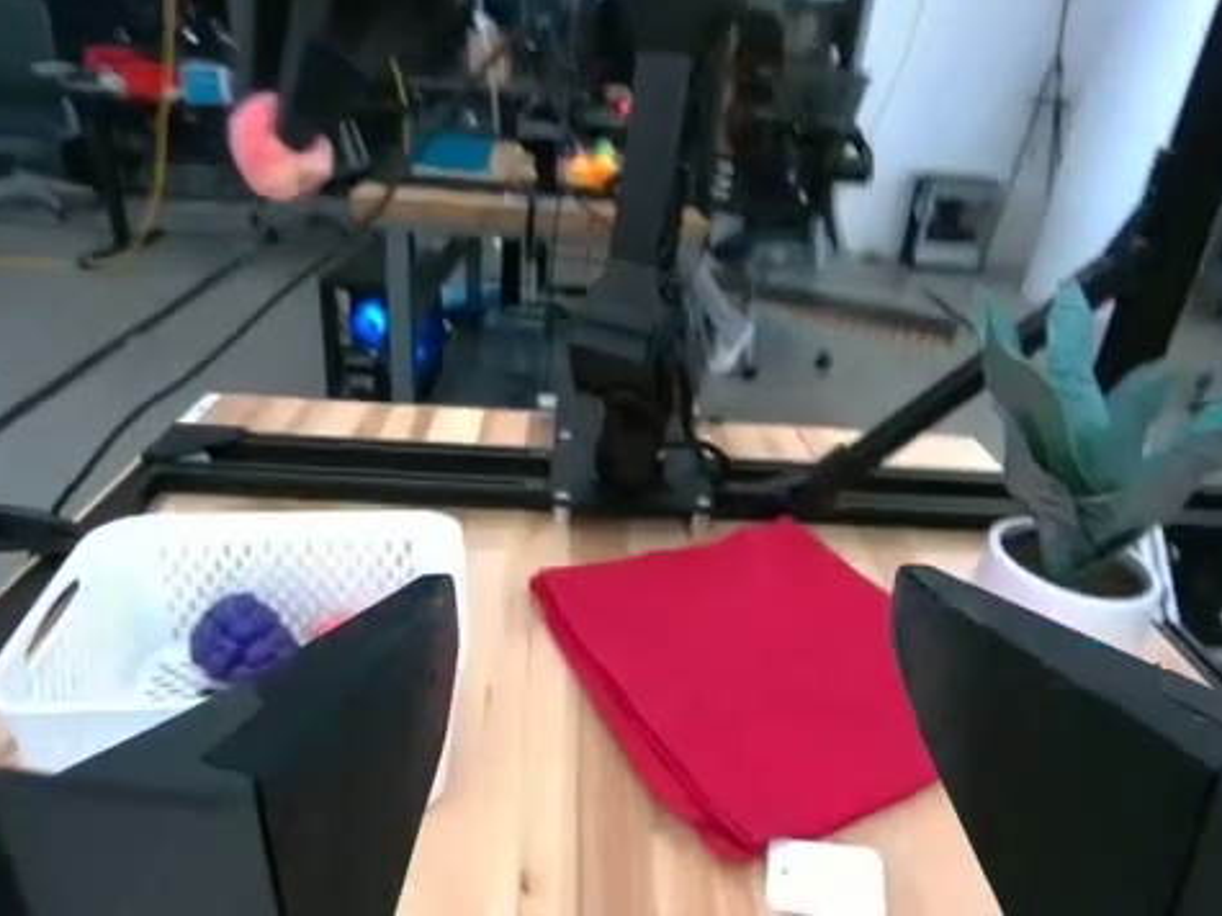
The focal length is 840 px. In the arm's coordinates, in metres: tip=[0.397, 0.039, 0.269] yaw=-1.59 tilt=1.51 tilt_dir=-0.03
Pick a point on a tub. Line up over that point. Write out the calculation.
Tub: at (142, 577)
Going straight down, the gripper lands: below the picture
Offset right in the picture ≈ -0.248 m
Offset up in the picture ≈ 0.299 m
Picture right, in the arm's axes = (cos(yaw), sin(yaw)) = (cos(-1.59), sin(-1.59)) = (-0.019, -1.000)
Picture up, in the arm's axes = (-sin(yaw), cos(yaw)) = (1.000, -0.019)
Move = offset right * picture right + offset up * picture up = -0.248 * (-0.019, -1.000) + 0.299 * (1.000, -0.019) = (0.304, 0.242) m
Goal = tip + move = (0.397, 0.039) + (0.304, 0.242) = (0.701, 0.281) m
Length of the move = sqrt(0.304^2 + 0.242^2) = 0.389 m
Lined up before the move (within 0.02 m)? 0.389 >= 0.02, so no
